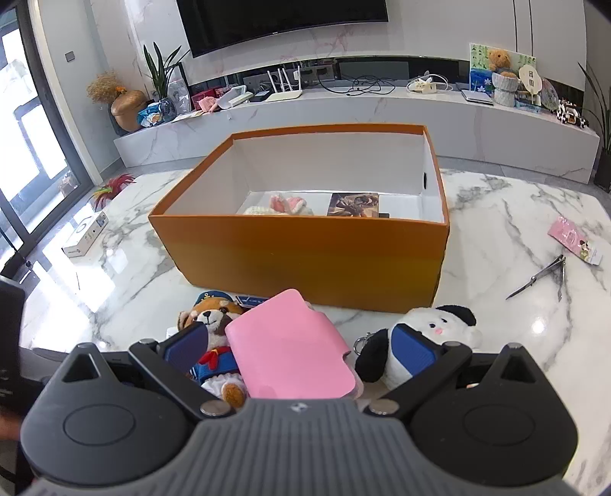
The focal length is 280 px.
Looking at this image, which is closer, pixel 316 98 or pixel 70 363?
pixel 70 363

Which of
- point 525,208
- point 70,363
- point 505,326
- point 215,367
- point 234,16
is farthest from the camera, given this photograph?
point 234,16

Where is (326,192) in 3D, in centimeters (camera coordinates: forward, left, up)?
(44.3, -4.0, 10.2)

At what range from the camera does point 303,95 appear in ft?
4.460

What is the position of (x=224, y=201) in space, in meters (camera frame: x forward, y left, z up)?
(0.417, 0.115, 0.085)

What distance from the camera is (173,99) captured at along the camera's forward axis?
5.603 ft

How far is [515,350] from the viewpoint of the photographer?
0.236 feet

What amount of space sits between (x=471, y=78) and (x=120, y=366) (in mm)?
1706

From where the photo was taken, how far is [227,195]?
1.392 feet

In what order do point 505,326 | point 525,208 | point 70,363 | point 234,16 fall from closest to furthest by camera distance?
point 70,363 → point 505,326 → point 525,208 → point 234,16

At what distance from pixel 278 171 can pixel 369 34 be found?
4.283ft

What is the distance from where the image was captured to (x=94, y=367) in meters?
0.066

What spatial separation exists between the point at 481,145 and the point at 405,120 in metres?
0.410

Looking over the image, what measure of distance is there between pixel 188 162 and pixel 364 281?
1.894m

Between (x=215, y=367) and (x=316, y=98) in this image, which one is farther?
(x=316, y=98)

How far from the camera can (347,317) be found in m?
0.284

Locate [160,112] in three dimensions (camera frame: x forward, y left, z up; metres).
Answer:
(1.680, 1.002, 1.035)

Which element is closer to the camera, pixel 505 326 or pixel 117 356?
pixel 117 356

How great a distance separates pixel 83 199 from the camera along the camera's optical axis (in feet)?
6.530

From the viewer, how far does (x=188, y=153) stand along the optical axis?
71.59 inches

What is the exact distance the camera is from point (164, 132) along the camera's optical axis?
173.9 centimetres

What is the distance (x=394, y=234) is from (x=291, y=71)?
1.579m

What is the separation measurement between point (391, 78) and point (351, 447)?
174.1 cm
